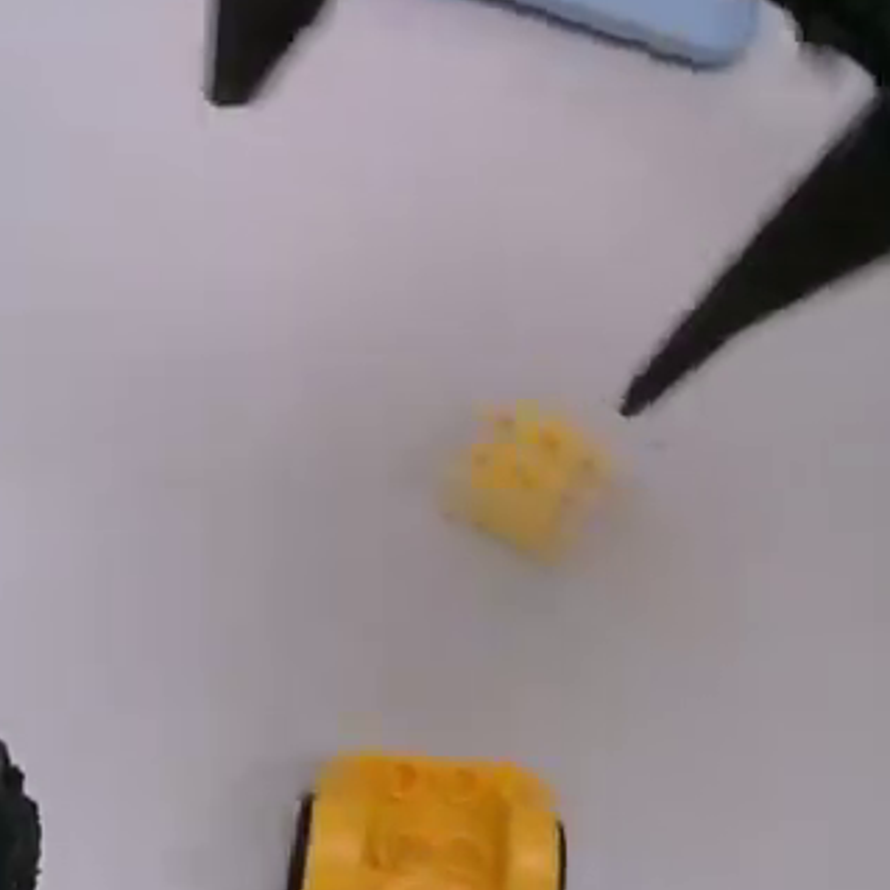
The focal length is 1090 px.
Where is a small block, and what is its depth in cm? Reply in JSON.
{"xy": [531, 475], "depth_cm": 32.0}
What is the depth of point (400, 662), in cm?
29.6
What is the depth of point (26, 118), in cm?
39.3
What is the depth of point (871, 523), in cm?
37.0
